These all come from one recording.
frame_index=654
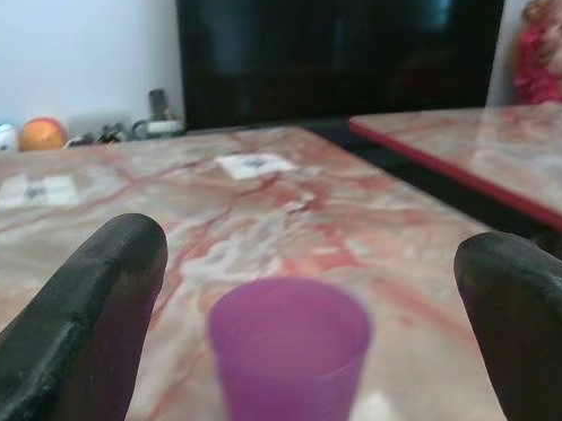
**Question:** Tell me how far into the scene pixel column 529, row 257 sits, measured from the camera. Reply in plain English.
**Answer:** The camera is separated from pixel column 529, row 257 by 0.080 meters.

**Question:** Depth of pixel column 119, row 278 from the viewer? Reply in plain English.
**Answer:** Measured from the camera, pixel column 119, row 278 is 0.076 meters away.

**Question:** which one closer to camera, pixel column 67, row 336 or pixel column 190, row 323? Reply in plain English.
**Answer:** In this photo, of pixel column 67, row 336 and pixel column 190, row 323, the one closer to the camera is pixel column 67, row 336.

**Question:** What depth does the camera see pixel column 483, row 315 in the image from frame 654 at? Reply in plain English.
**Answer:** The depth of pixel column 483, row 315 in the image from frame 654 is 0.090 meters.

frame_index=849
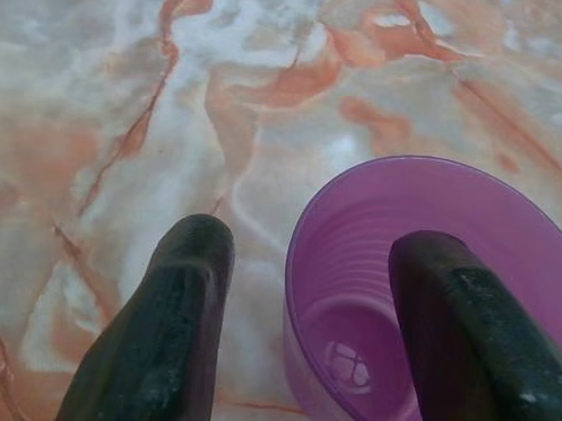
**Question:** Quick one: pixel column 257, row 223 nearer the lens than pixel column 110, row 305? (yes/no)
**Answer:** No.

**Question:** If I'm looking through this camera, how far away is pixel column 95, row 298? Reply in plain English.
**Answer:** The camera sees pixel column 95, row 298 at a depth of 0.178 meters.

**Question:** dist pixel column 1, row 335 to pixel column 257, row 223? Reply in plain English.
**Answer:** Pixel column 257, row 223 lies at a distance from pixel column 1, row 335 of about 0.108 meters.

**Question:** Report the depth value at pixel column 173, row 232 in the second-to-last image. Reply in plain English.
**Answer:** As far as I can tell, pixel column 173, row 232 in the second-to-last image is 0.480 meters from the camera.

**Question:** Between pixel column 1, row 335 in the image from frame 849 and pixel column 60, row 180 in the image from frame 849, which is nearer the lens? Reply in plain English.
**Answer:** Measured from the camera, the closer of pixel column 60, row 180 in the image from frame 849 and pixel column 1, row 335 in the image from frame 849 is pixel column 1, row 335 in the image from frame 849.

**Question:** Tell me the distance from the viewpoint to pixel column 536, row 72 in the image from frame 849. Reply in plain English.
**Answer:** The range from the camera to pixel column 536, row 72 in the image from frame 849 is 0.288 meters.

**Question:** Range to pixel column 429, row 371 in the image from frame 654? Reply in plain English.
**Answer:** The camera sees pixel column 429, row 371 in the image from frame 654 at a depth of 0.296 meters.

